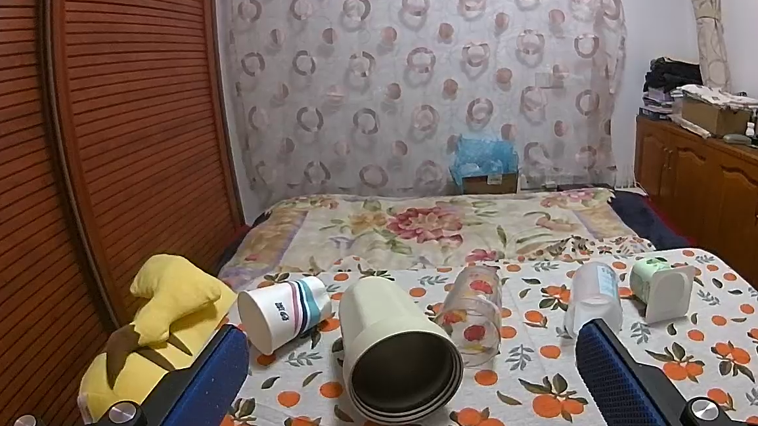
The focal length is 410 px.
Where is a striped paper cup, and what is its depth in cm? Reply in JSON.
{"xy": [280, 312], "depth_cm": 37.5}
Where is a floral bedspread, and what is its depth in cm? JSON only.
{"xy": [433, 222], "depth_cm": 140.7}
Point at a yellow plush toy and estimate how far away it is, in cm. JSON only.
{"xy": [161, 331], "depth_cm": 51.1}
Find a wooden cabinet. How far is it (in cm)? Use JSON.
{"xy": [755, 203], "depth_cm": 116.7}
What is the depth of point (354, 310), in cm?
33.7
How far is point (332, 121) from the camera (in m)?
2.206
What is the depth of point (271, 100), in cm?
216.4
